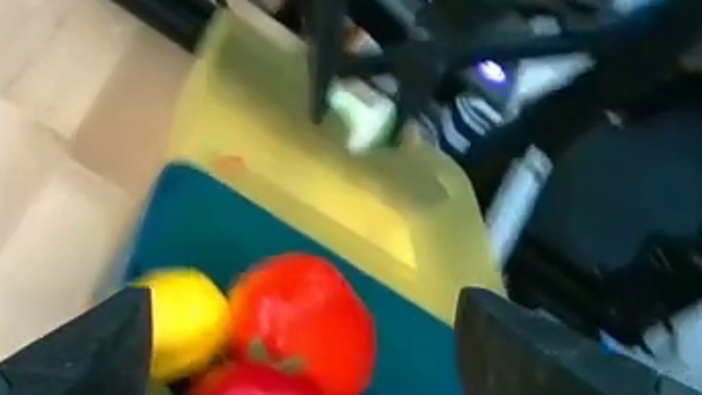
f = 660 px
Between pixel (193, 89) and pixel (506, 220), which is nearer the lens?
Pixel (193, 89)
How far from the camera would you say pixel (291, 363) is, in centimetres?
29.8 cm
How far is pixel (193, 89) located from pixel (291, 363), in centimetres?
22.7 cm
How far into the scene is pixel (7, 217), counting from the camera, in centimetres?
30.6 cm
